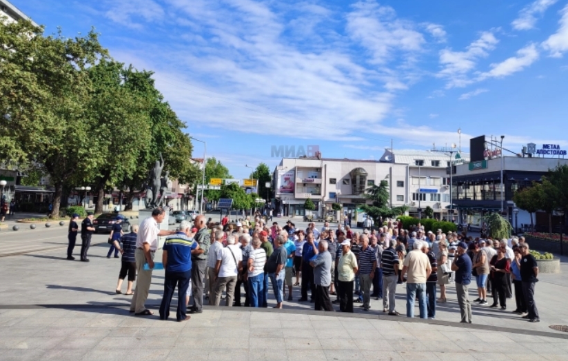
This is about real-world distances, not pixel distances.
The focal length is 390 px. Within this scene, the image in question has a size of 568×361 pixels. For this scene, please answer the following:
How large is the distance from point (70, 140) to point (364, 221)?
86.3 feet

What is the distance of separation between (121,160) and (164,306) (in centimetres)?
3285

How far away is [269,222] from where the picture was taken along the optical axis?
4744 centimetres

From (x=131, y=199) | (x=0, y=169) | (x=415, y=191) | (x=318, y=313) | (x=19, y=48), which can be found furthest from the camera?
(x=415, y=191)

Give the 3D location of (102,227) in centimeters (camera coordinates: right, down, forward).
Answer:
(-1222, 318, 2640)

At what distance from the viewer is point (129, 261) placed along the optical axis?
9252 millimetres

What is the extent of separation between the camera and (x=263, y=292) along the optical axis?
8.72 metres

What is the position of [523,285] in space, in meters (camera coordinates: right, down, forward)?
(5.35, 2.35, 8.70)

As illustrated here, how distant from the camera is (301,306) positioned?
30.3 ft

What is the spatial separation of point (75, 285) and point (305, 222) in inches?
1644

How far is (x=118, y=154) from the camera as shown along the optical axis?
3560 centimetres

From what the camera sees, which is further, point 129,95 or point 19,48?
point 129,95

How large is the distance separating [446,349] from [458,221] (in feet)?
170

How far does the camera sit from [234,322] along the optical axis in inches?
269

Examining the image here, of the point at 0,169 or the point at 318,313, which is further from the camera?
the point at 0,169

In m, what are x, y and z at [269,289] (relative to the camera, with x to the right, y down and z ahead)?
(-0.40, 3.11, 11.13)

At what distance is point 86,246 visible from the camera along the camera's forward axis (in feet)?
46.9

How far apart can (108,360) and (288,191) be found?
215 feet

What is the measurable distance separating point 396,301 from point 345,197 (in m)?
57.9

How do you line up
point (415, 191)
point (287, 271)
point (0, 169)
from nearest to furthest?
1. point (287, 271)
2. point (0, 169)
3. point (415, 191)

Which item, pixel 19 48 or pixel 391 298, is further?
pixel 19 48

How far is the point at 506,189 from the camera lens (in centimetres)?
4284

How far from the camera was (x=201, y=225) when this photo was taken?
8.49 m
